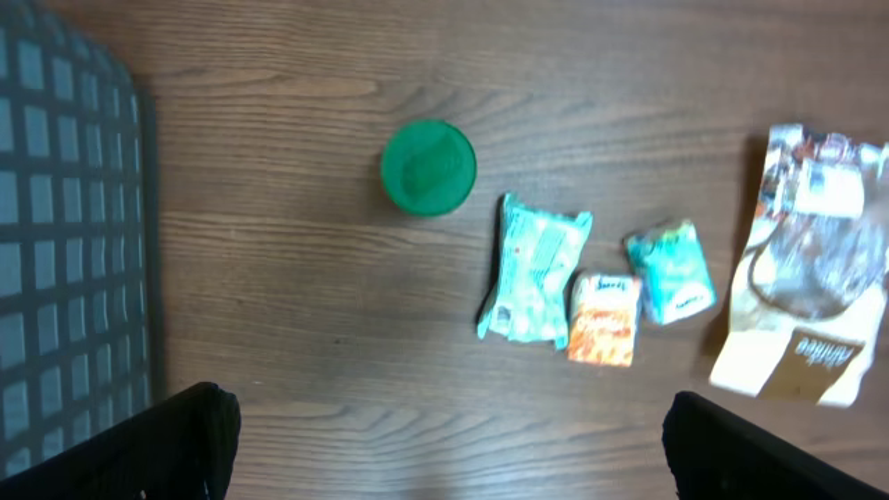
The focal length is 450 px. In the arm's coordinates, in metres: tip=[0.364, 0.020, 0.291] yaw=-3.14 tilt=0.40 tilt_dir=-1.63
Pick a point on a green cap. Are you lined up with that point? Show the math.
Green cap: pixel (427, 154)
Spot straight below the gripper: (435, 271)
Error right in the picture ~ -0.007 m
Error up in the picture ~ 0.086 m
Picture right, in the arm's axes = (cos(yaw), sin(yaw)) = (cos(-3.14), sin(-3.14)) = (-1.000, -0.002)
Picture up, in the arm's axes = (-sin(yaw), cos(yaw)) = (0.002, -1.000)
Move = error right * picture right + error up * picture up = -0.007 * (-1.000, -0.002) + 0.086 * (0.002, -1.000) = (0.007, -0.086) m
Goal = tip + move = (0.364, 0.020) + (0.007, -0.086) = (0.371, -0.066) m
Distance to move = sqrt(0.007**2 + (-0.086)**2) = 0.086 m
Lined up (within 0.02 m)? 0.086 >= 0.02, so no
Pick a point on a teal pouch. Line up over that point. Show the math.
Teal pouch: pixel (545, 236)
Spot straight below the gripper: (435, 271)
Error right in the picture ~ 0.087 m
Error up in the picture ~ 0.032 m
Picture right, in the arm's axes = (cos(yaw), sin(yaw)) = (cos(-3.14), sin(-3.14)) = (-1.000, -0.002)
Picture up, in the arm's axes = (-sin(yaw), cos(yaw)) = (0.002, -1.000)
Move = error right * picture right + error up * picture up = 0.087 * (-1.000, -0.002) + 0.032 * (0.002, -1.000) = (-0.087, -0.032) m
Goal = tip + move = (0.364, 0.020) + (-0.087, -0.032) = (0.277, -0.012) m
Distance to move = sqrt((-0.087)**2 + (-0.032)**2) = 0.093 m
Lined up before the move (within 0.02 m)? 0.093 >= 0.02, so no
